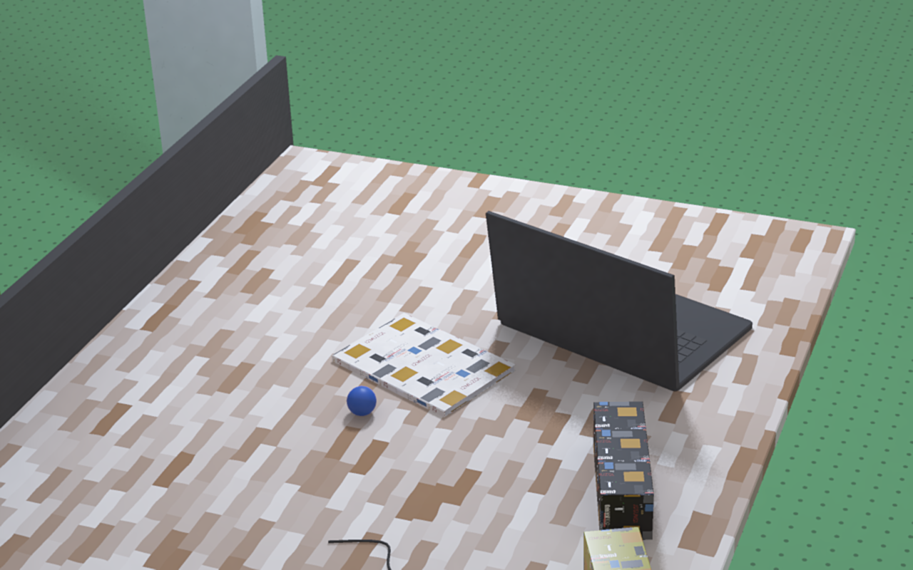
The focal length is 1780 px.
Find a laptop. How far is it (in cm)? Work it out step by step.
Location: (604, 306)
Edges: (490, 262), (723, 352)
Apparent span = sqrt((723 - 490)**2 + (352 - 262)**2) = 250 px
Actual span ~ 37.0 cm
Depth = focal length * actual span / apparent span = 1780 * 37.0 / 250 = 263.4 cm
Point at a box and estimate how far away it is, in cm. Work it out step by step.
Location: (623, 467)
Edges: (595, 473), (650, 468)
Apparent span = sqrt((650 - 595)**2 + (473 - 468)**2) = 55 px
Actual span ~ 7.2 cm
Depth = focal length * actual span / apparent span = 1780 * 7.2 / 55 = 233.0 cm
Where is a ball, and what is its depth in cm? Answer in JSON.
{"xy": [361, 400], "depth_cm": 250.4}
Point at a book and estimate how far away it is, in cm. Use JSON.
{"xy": [424, 364], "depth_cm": 262.1}
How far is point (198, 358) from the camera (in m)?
2.674
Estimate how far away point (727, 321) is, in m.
2.695
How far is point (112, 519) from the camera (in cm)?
234.5
